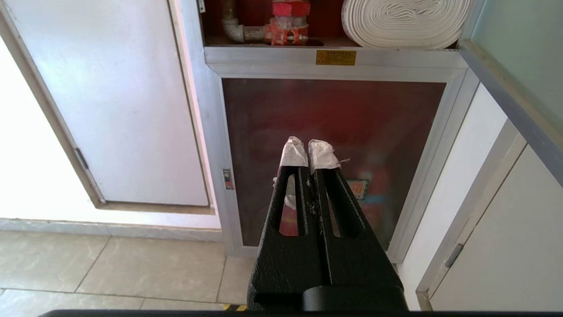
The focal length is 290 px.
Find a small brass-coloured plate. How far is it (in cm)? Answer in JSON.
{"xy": [329, 57], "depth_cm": 66.6}
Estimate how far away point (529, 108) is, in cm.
44.1
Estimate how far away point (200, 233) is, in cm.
138.8
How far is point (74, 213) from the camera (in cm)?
140.0
